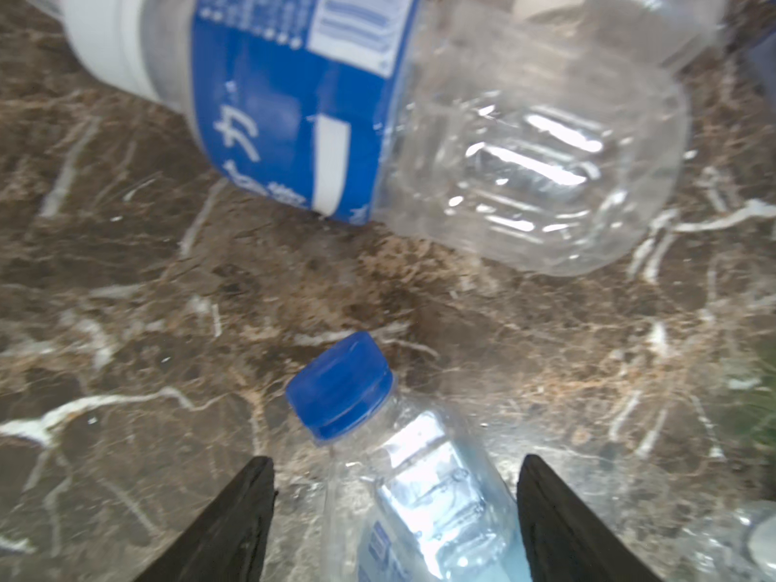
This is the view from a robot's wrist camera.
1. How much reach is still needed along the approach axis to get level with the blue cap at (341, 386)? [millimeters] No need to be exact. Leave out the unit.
11
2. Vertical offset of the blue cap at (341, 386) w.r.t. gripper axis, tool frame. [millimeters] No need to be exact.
up 23
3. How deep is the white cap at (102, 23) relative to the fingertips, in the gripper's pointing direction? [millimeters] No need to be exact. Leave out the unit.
45
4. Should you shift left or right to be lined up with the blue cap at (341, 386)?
left
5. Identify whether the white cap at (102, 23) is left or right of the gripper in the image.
left
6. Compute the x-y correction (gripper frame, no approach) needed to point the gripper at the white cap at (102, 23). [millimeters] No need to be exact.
left 75, then up 108
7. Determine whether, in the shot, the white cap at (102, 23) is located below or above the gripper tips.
above
